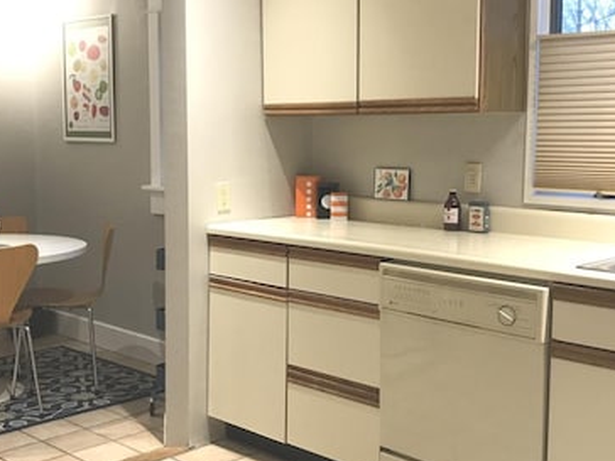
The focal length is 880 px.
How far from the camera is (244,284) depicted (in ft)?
11.3

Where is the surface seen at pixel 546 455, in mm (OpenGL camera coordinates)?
(687, -645, -2528)

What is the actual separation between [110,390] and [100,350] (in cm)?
84

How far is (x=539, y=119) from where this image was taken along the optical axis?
3.19 m

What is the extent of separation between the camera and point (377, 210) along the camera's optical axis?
12.2 ft

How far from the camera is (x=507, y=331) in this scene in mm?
2557

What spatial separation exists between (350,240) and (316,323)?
344 mm

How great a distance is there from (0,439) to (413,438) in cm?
184

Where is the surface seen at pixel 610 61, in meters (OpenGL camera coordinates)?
(1.04, 0.58, -2.99)

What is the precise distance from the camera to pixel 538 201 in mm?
3203

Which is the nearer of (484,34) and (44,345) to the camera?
(484,34)

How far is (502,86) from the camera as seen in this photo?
3084 mm

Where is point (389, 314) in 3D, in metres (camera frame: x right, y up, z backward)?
(0.27, -0.28, -2.90)

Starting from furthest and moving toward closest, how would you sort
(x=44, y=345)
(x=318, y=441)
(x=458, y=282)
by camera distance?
(x=44, y=345) > (x=318, y=441) > (x=458, y=282)

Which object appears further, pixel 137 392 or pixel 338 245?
pixel 137 392

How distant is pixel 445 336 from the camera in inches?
108

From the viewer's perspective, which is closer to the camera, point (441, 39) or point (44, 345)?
point (441, 39)

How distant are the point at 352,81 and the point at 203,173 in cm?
69

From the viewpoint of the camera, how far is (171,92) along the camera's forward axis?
347 centimetres

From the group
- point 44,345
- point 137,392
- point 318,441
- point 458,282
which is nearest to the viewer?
point 458,282

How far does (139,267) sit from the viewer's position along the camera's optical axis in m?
4.96

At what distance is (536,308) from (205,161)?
1554 mm

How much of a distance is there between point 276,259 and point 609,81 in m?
1.34
